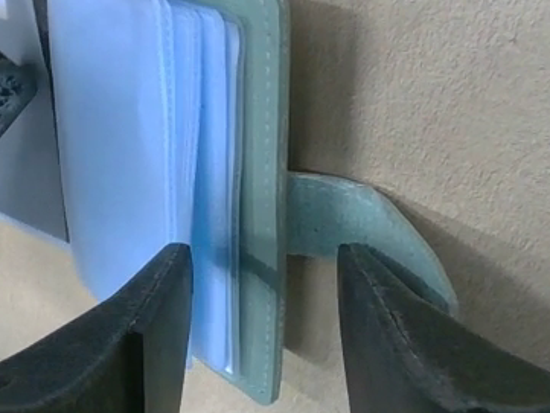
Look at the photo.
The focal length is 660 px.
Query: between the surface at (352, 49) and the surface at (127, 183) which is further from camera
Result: The surface at (127, 183).
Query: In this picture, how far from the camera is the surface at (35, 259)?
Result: 261 mm.
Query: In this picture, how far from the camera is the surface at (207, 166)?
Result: 150 mm.
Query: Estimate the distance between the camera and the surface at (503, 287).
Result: 131 mm.
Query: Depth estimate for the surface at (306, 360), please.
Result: 178 mm.
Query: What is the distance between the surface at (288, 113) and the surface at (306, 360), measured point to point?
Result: 68 mm.
